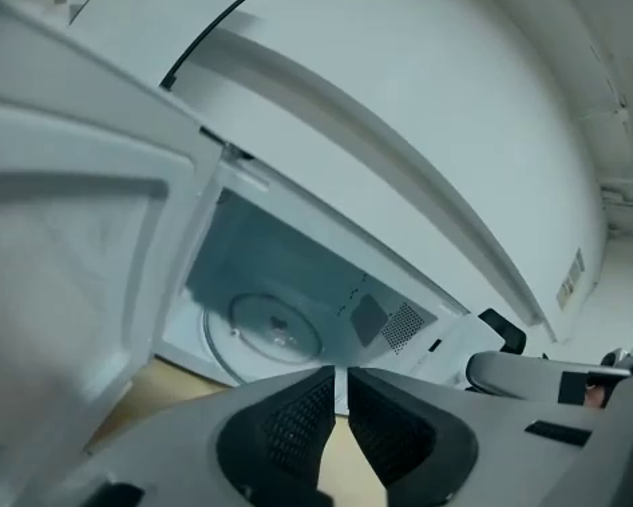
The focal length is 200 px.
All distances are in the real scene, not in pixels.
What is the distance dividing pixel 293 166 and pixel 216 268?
0.967 ft

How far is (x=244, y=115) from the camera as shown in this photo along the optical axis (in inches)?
5.41

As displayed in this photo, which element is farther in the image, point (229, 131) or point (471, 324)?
point (471, 324)

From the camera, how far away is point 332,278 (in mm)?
458

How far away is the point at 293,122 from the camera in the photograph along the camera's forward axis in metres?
0.144

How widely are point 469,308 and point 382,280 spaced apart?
5.78 inches

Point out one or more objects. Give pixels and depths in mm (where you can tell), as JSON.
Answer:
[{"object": "open door", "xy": [36, 264]}, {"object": "plate", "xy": [270, 327], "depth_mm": 332}]

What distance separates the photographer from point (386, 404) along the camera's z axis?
66 millimetres

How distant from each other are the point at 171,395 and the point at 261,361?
0.117 meters

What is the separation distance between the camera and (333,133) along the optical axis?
5.87 inches

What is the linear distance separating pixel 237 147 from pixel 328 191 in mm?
79

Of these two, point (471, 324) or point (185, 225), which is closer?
point (185, 225)

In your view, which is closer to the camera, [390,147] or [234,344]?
[390,147]

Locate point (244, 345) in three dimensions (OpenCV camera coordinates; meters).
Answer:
(-0.102, 0.125, 0.257)

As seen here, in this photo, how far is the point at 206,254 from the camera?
1.091 ft

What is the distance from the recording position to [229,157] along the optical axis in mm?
147

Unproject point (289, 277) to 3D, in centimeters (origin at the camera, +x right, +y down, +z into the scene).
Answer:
(-6.0, 5.3, 45.0)

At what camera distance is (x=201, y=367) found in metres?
0.197
